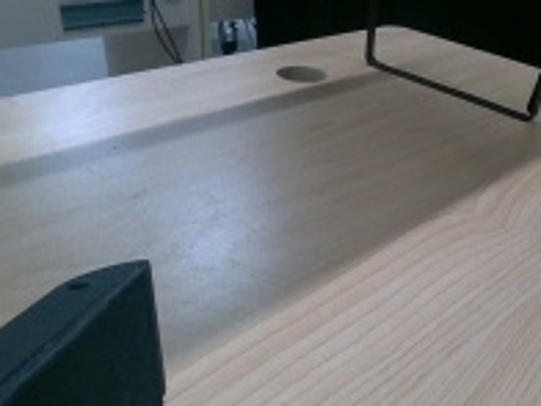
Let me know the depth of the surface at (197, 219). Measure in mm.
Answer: 412 millimeters
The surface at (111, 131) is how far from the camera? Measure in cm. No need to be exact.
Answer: 53 centimeters
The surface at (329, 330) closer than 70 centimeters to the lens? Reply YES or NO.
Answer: YES
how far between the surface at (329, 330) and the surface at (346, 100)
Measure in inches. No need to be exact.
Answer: 14 inches
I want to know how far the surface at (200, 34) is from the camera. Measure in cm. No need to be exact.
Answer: 191 centimeters
